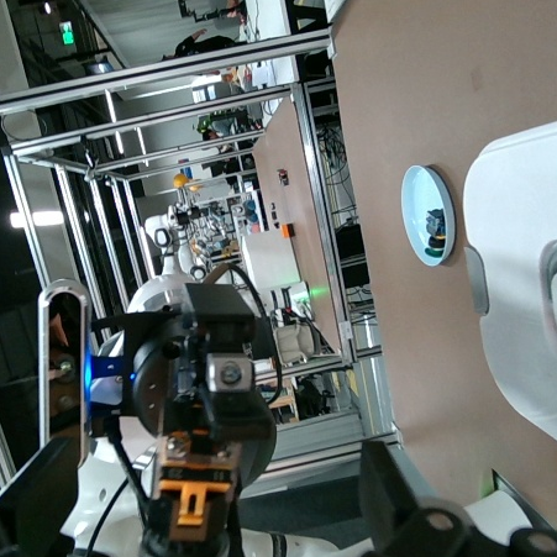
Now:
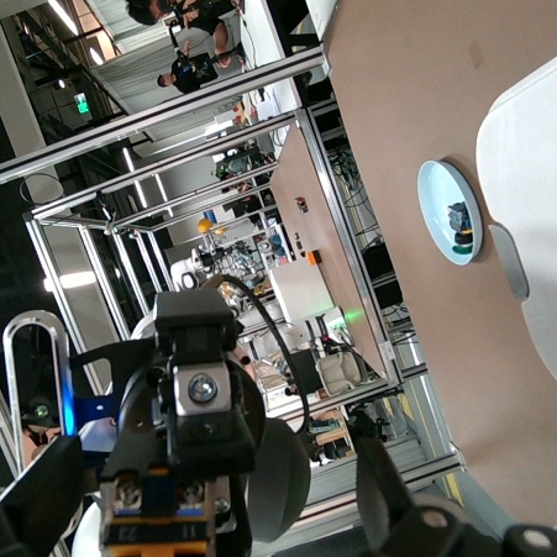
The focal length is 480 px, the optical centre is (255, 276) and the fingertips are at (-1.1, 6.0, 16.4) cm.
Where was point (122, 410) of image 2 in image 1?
[138, 373]
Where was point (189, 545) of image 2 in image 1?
[217, 485]
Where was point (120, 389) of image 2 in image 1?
[130, 353]
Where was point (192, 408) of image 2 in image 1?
[222, 386]
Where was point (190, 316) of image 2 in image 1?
[223, 315]
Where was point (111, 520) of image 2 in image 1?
[164, 463]
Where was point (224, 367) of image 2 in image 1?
[246, 357]
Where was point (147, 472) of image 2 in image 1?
[191, 431]
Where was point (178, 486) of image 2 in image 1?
[214, 444]
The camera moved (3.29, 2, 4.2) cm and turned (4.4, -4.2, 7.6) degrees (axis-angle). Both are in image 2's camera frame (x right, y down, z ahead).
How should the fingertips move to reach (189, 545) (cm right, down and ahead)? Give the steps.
Same point in image 1: (217, 485)
Lens distortion: small
Corrected for the turn = (217, 485) rotated by (-4.4, 4.2, -7.6) degrees = (283, 531)
Disparity in x = 283 - 189 = 94 px
Pixels from centre = 283 - 255 = 28 px
Depth = (focal length * move right - pixels from centre * move ahead) / disparity = (480 * 3.29 - 28 * 4.2) / 94 = (1579.2 - 117.6) / 94 = 1461.6 / 94 = 15.5 cm
Right of the camera = (x - centre x) * depth / focal length = (189 - 255) * 15.5 / 480 = -2.1 cm
Down from the camera = (y - centre y) * depth / focal length = (545 - 276) * 15.5 / 480 = 8.7 cm
Offset = (right, down, depth) - fingertips = (-2.1, 8.7, 15.5) - (-1.1, 6.0, 16.4) = (-1.0, 2.7, -0.9) cm
If I closed now, would that point be between the fingertips? no
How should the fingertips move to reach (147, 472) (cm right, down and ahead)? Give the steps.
Same point in image 1: (191, 431)
Lens distortion: small
Corrected for the turn = (191, 431) rotated by (-4.4, 4.2, -7.6) degrees = (249, 477)
Disparity in x = 249 - 147 = 102 px
Pixels from centre = 249 - 255 = -6 px
Depth = (focal length * move right - pixels from centre * move ahead) / disparity = (480 * 3.29 - (-6) * 4.2) / 102 = (1579.2 - (-25.2)) / 102 = 1604.4 / 102 = 15.7 cm
Right of the camera = (x - centre x) * depth / focal length = (147 - 255) * 15.7 / 480 = -3.5 cm
Down from the camera = (y - centre y) * depth / focal length = (472 - 276) * 15.7 / 480 = 6.4 cm
Offset = (right, down, depth) - fingertips = (-3.5, 6.4, 15.7) - (-1.1, 6.0, 16.4) = (-2.4, 0.4, -0.7) cm
If I closed now, would that point be between the fingertips? maybe
